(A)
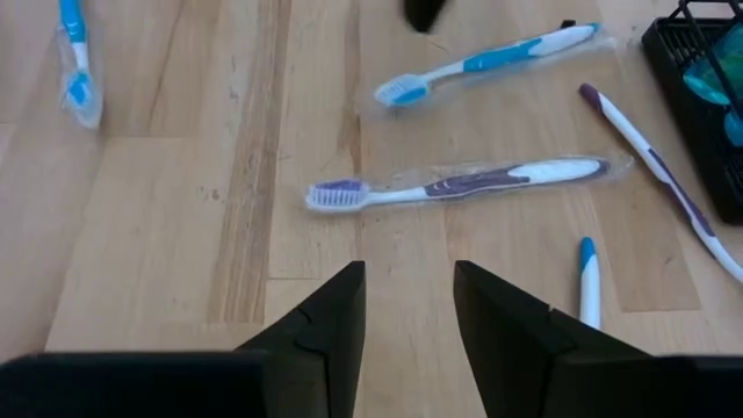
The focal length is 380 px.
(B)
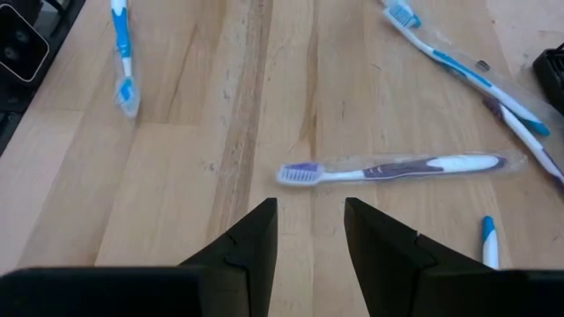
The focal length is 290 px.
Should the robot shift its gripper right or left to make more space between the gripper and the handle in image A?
left

